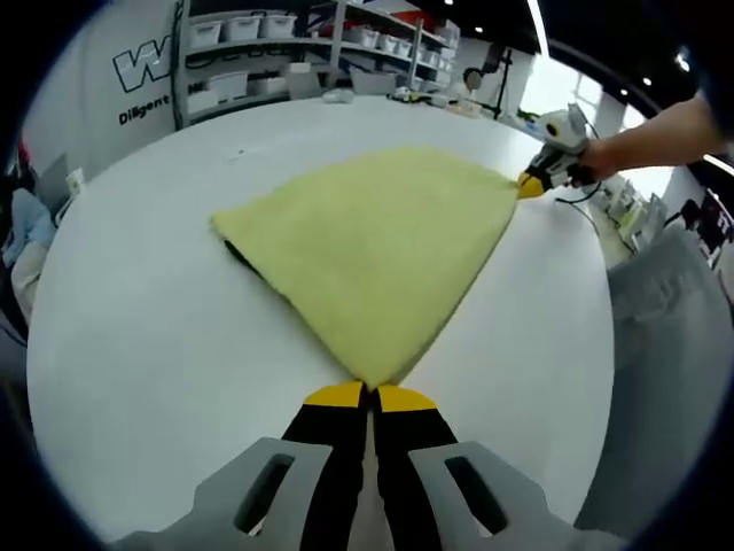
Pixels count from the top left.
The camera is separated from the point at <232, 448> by 8.5 cm.
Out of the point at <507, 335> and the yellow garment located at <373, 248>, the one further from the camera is the yellow garment located at <373, 248>.
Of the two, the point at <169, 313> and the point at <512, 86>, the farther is the point at <512, 86>.
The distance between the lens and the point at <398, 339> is 13.8 cm.
